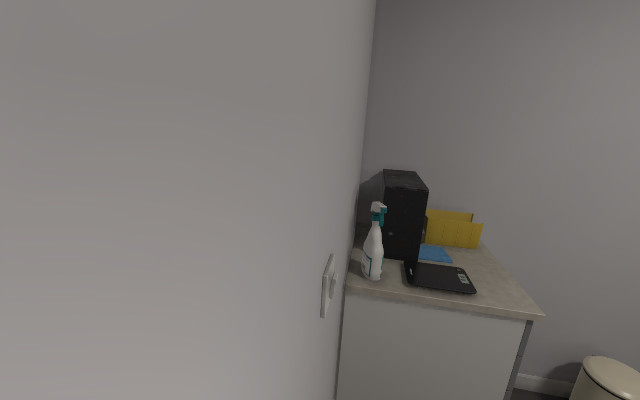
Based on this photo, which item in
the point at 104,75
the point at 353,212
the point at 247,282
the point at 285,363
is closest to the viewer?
the point at 104,75

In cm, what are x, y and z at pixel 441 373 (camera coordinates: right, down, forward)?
(41.9, 59.9, 97.3)

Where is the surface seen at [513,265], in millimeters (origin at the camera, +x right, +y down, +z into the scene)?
(995, 337, 1450)

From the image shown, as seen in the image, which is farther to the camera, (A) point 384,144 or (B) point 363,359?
(A) point 384,144

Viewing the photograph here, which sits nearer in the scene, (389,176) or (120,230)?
(120,230)

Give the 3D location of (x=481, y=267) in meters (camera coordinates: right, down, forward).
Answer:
(0.633, 0.265, 1.106)

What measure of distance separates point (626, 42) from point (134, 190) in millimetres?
1777

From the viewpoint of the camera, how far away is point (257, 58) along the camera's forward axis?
0.446 feet

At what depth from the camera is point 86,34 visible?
57mm

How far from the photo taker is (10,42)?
0.05 metres

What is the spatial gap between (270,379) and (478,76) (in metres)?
1.46

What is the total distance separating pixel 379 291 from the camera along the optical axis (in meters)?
0.93

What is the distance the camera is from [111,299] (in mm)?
70

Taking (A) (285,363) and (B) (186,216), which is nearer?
(B) (186,216)

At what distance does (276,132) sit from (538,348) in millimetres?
2022

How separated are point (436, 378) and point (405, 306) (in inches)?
11.83

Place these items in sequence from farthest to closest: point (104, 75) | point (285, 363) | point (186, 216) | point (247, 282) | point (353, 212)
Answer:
1. point (353, 212)
2. point (285, 363)
3. point (247, 282)
4. point (186, 216)
5. point (104, 75)

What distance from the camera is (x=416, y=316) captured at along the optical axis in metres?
0.94

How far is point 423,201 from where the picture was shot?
41.28 inches

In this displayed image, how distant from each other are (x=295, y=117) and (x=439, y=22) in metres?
1.36

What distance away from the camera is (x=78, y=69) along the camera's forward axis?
5.7 cm

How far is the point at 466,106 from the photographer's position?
130.2 centimetres

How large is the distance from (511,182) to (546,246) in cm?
37.7
